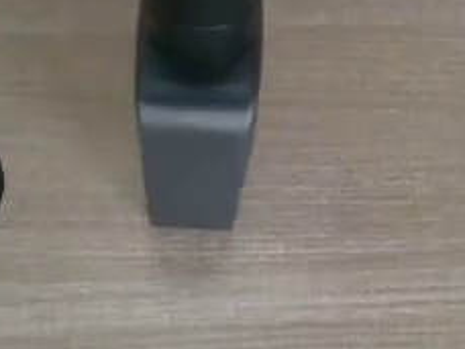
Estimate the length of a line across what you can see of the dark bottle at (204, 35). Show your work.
True span ~ 3.4 cm
Edges: (137, 34), (262, 36)
Span in the image = sqrt((262 - 137)**2 + (36 - 34)**2) = 125 px
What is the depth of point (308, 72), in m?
0.30
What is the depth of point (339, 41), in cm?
30.4
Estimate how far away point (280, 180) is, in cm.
27.6
